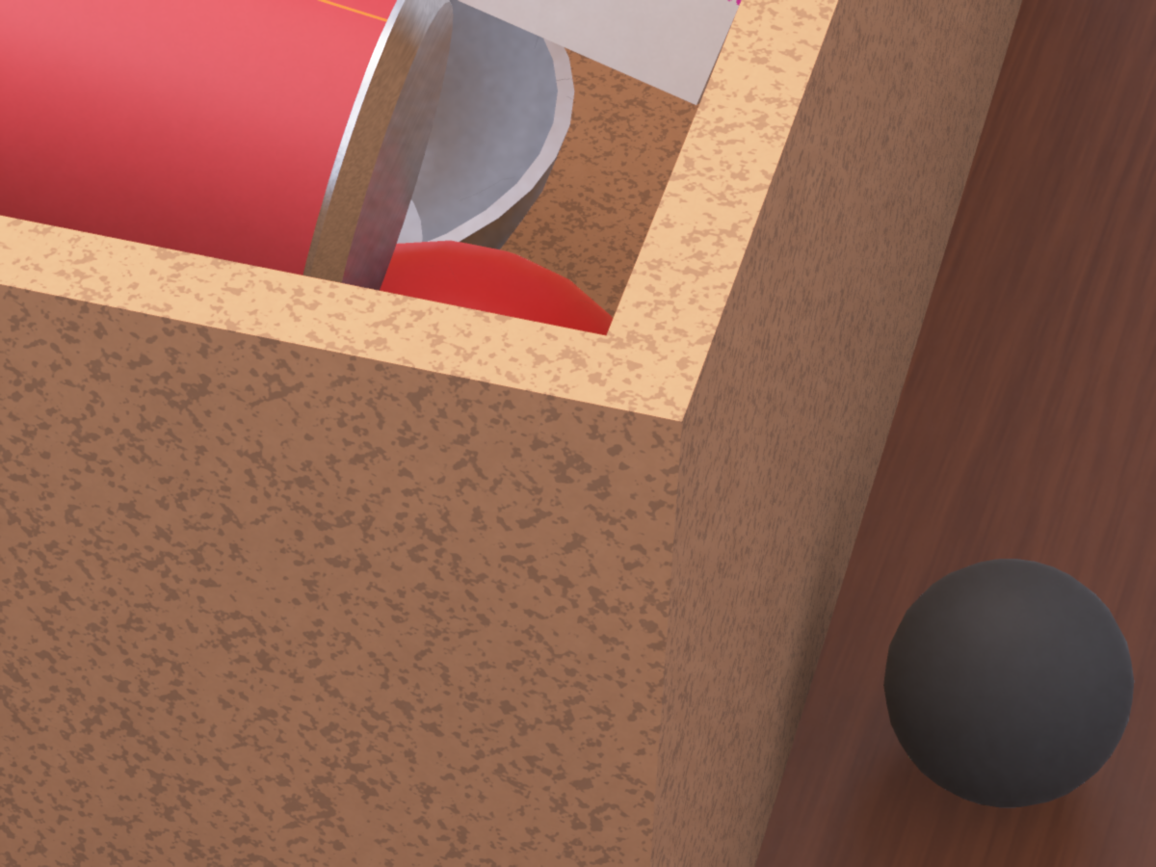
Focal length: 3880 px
<question>the spot at (265, 341) or the ball at (1009, 683) nearer to camera</question>
<answer>the spot at (265, 341)</answer>
<question>Give an estimate of the distance between the spot at (390, 261) and the ball at (1009, 683). Roughly is fine.</question>
<answer>12 cm</answer>
<question>Please identify which of the spot at (399, 654) and the spot at (715, 21) is nearest the camera.</question>
<answer>the spot at (399, 654)</answer>
<question>From this vantage point, how far off is the spot at (392, 230)? Roughly is fine.</question>
<answer>59 cm</answer>
<question>Check whether the spot at (205, 143) lies at a greater depth than the spot at (858, 774).</question>
<answer>no</answer>
<question>Depth of the spot at (390, 261) from the viewer? Roughly is fine.</question>
<answer>61 cm</answer>
